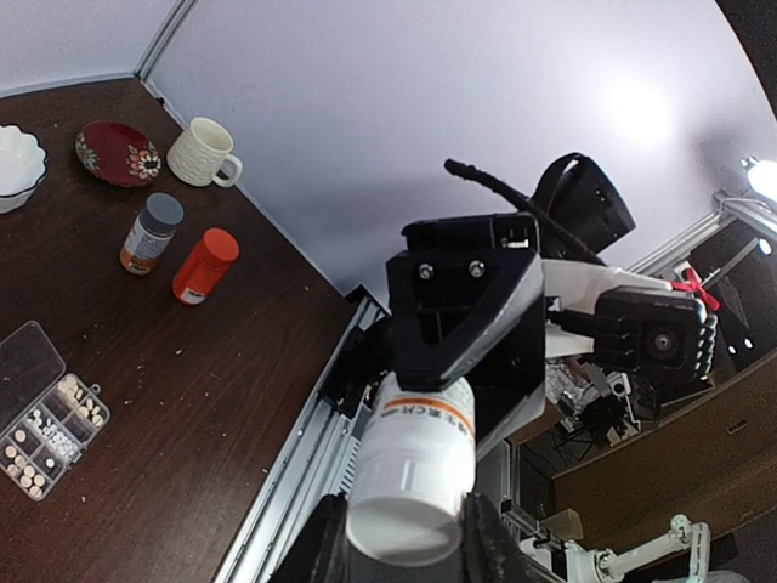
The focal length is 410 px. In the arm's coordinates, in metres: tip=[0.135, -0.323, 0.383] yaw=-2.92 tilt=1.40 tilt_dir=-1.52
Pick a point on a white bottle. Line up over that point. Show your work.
White bottle: pixel (414, 479)
Where the gripper would land: (404, 515)
Error right in the image: about -0.011 m, after correcting for the viewing angle (in raw pixels, the point is right of the landing spot)
Error up in the image: about 0.001 m
Image right, in the arm's axes = (cos(yaw), sin(yaw)) = (cos(-2.92), sin(-2.92)) = (-0.976, -0.220)
Image up, in the arm's axes = (-sin(yaw), cos(yaw)) = (0.220, -0.976)
Move = error right * image right + error up * image up = -0.011 * (-0.976, -0.220) + 0.001 * (0.220, -0.976) = (0.011, 0.001) m
Target = tip + move = (0.135, -0.323) + (0.011, 0.001) = (0.146, -0.322) m
Distance to move = sqrt(0.011^2 + 0.001^2) = 0.011 m
Lined up to begin with (within 0.02 m)? 0.011 < 0.02, so yes
